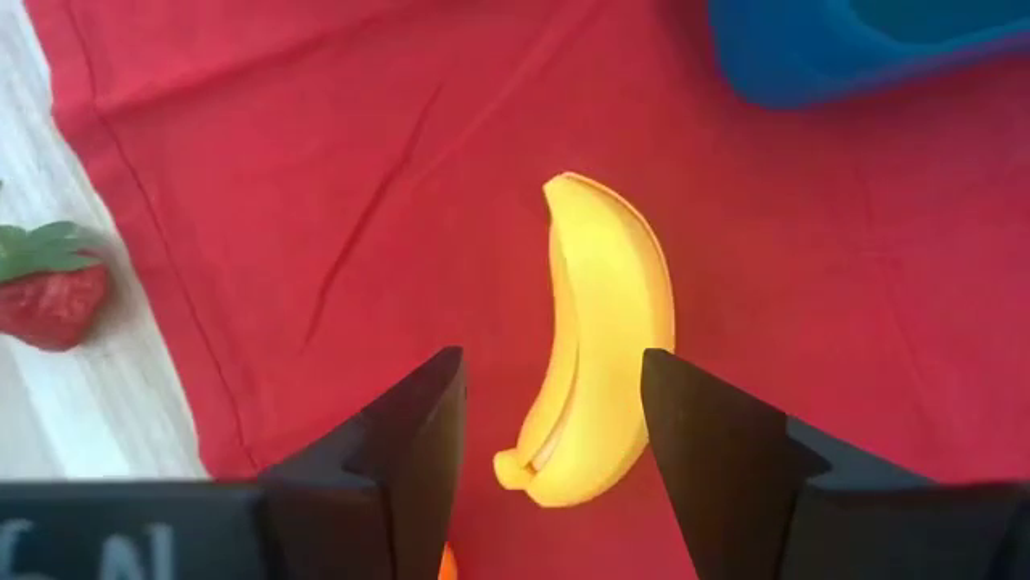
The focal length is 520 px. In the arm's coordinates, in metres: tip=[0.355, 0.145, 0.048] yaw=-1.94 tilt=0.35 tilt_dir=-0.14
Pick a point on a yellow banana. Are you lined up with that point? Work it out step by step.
Yellow banana: pixel (594, 340)
Where the gripper would land: (563, 354)
Error right in the image ~ 0.008 m
Error up in the image ~ 0.004 m
Image right, in the arm's axes = (cos(yaw), sin(yaw)) = (cos(-1.94), sin(-1.94)) = (-0.361, -0.933)
Image up, in the arm's axes = (-sin(yaw), cos(yaw)) = (0.933, -0.361)
Move = error right * image right + error up * image up = 0.008 * (-0.361, -0.933) + 0.004 * (0.933, -0.361) = (0.001, -0.009) m
Target = tip + move = (0.355, 0.145) + (0.001, -0.009) = (0.356, 0.136) m
Length of the move = sqrt(0.001**2 + (-0.009)**2) = 0.009 m
Lined up (within 0.02 m)? 0.009 < 0.02, so yes
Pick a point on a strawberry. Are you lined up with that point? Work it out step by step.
Strawberry: pixel (49, 287)
Where the gripper would land: (563, 354)
Error right in the image ~ -0.147 m
Error up in the image ~ 0.018 m
Image right, in the arm's axes = (cos(yaw), sin(yaw)) = (cos(-1.94), sin(-1.94)) = (-0.361, -0.933)
Image up, in the arm's axes = (-sin(yaw), cos(yaw)) = (0.933, -0.361)
Move = error right * image right + error up * image up = -0.147 * (-0.361, -0.933) + 0.018 * (0.933, -0.361) = (0.070, 0.131) m
Target = tip + move = (0.355, 0.145) + (0.070, 0.131) = (0.425, 0.276) m
Length of the move = sqrt(0.070**2 + 0.131**2) = 0.149 m
Lined up (within 0.02 m)? 0.149 >= 0.02, so no
